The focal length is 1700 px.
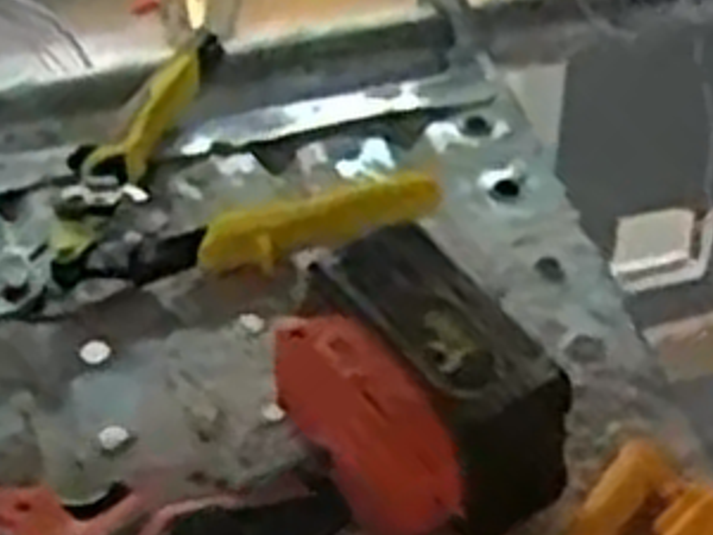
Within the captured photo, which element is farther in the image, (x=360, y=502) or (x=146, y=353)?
(x=146, y=353)

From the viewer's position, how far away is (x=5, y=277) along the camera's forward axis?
0.74m

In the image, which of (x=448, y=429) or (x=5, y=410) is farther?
(x=5, y=410)

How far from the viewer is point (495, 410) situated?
0.61 meters

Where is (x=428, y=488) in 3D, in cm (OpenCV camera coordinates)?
(2.6, 8.0, 61.3)

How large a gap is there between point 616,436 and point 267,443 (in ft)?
0.46

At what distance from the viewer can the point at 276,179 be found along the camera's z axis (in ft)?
2.67

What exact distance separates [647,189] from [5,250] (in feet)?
3.10

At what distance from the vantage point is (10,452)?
2.293 ft

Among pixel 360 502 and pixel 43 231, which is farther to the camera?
pixel 43 231

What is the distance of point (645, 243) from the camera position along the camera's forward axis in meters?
1.65

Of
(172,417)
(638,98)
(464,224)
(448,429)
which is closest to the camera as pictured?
(448,429)

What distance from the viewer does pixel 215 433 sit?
70.8cm

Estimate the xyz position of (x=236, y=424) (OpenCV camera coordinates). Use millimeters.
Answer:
(-50, 66, 711)

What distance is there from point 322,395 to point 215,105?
0.26 m

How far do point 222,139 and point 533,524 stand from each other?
27.2cm

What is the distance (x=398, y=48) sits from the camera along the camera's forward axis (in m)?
0.91

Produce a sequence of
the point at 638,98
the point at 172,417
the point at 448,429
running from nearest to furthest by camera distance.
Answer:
the point at 448,429
the point at 172,417
the point at 638,98

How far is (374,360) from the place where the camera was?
62.4cm

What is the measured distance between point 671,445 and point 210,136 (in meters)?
0.28

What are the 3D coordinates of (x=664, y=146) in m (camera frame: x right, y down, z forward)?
(0.278, -0.109, 1.580)

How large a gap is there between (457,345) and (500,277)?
135 millimetres

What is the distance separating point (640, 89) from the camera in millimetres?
1526
